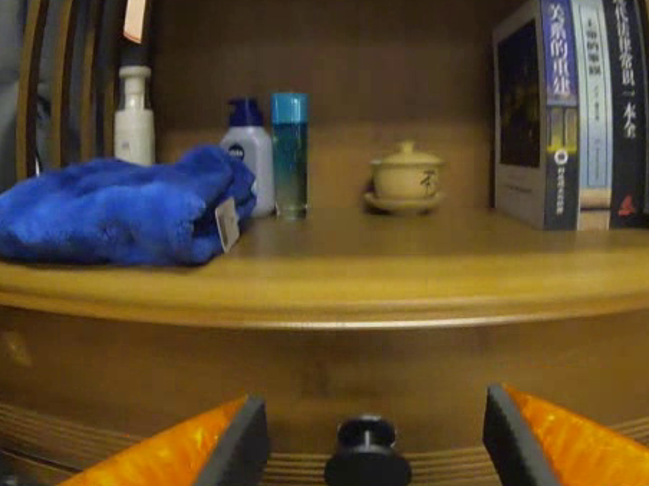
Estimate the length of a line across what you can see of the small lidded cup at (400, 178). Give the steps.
True size ≈ 7.5 cm
Endpoints: (369, 178), (440, 178)
Size in pixels = 440 − 369 = 71 px
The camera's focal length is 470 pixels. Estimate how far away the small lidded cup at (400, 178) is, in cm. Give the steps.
Distance = focal length × true size ÷ size in pixels = 470 × 7.5 ÷ 71 = 49.6 cm
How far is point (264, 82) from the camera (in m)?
0.56
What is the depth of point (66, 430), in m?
0.22
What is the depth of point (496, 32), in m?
0.52
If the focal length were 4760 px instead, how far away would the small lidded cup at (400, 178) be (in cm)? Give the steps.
Distance = focal length × true size ÷ size in pixels = 4760 × 7.5 ÷ 71 = 502.8 cm
